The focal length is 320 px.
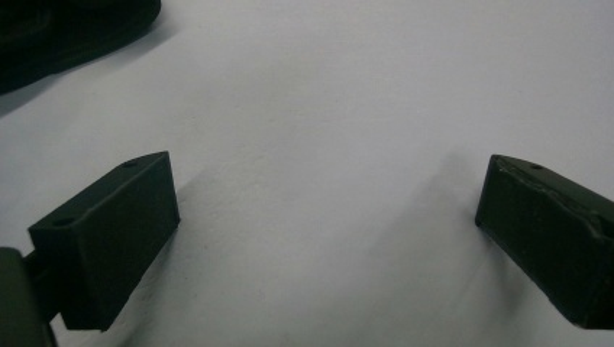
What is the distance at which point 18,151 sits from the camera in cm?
10.5

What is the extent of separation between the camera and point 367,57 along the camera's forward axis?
12.6 cm

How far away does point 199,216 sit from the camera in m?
0.098

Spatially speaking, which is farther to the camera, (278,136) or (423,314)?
(278,136)

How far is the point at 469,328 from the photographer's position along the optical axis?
3.41 inches

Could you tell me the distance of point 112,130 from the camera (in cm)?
10.9

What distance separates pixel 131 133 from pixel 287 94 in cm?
5.7

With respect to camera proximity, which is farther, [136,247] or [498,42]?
[498,42]

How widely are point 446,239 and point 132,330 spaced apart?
94mm

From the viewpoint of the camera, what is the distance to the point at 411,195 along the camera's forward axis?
0.336ft

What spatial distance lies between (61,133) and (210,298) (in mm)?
78

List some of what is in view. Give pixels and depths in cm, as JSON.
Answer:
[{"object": "black glove", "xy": [68, 33], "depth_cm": 11.6}]

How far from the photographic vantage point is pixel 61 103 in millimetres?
113

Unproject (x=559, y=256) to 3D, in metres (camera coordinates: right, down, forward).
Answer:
(0.049, 0.016, 0.060)

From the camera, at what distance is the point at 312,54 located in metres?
0.125

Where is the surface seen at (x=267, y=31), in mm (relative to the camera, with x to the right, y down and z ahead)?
(-17, -59, 130)

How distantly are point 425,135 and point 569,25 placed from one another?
0.305 ft
